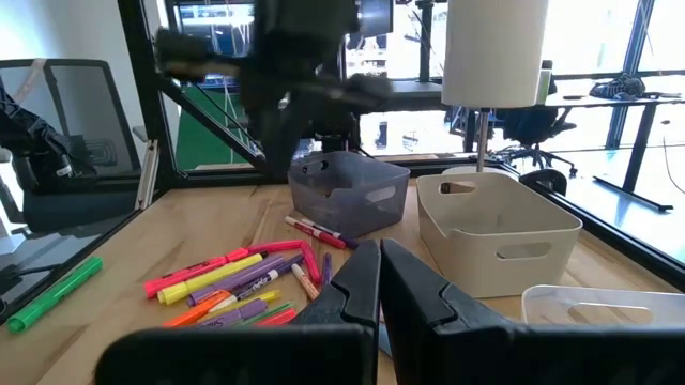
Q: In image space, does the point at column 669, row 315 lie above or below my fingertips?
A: below
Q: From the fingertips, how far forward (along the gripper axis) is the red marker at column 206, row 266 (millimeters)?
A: 267
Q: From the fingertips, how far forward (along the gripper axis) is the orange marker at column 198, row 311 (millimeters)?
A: 191
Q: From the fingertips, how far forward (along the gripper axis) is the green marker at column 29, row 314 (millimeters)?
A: 187
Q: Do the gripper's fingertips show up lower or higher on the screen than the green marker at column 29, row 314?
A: higher
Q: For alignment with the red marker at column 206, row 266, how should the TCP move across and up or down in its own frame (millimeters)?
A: left by 185, down by 177
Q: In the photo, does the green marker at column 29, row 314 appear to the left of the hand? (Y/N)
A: Y
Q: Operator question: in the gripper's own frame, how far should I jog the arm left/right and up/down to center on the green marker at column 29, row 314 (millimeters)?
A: left by 334, down by 183
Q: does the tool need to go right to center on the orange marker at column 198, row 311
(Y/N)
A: N
